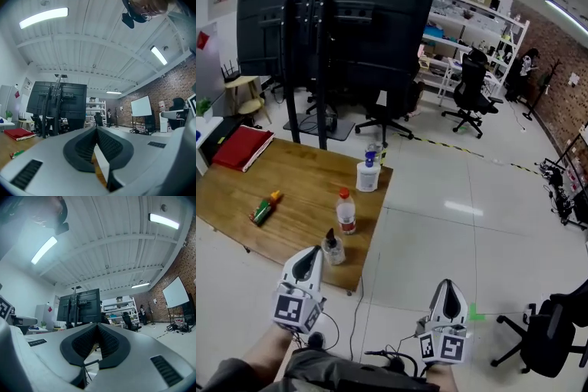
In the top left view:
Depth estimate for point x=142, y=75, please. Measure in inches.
Depth: 114 inches.
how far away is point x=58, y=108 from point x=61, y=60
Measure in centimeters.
The distance is about 215 centimeters.
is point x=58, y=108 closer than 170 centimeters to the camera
Yes.
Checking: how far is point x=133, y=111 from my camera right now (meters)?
About 3.27 meters from the camera.
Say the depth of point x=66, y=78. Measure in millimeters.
Roughly 3055 millimeters from the viewpoint.
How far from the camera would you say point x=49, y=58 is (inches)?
63 inches.
